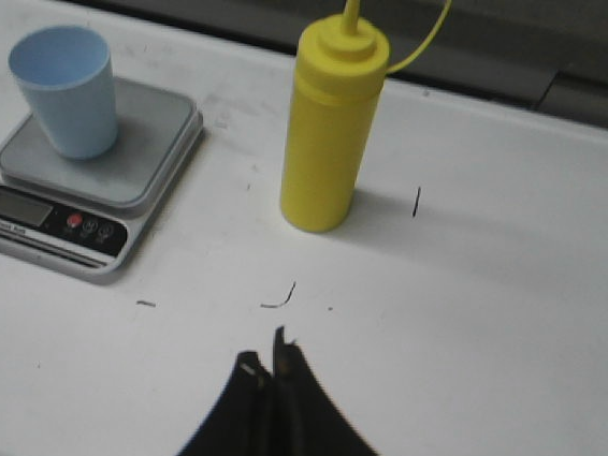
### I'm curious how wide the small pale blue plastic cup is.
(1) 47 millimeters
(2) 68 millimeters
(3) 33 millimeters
(2)

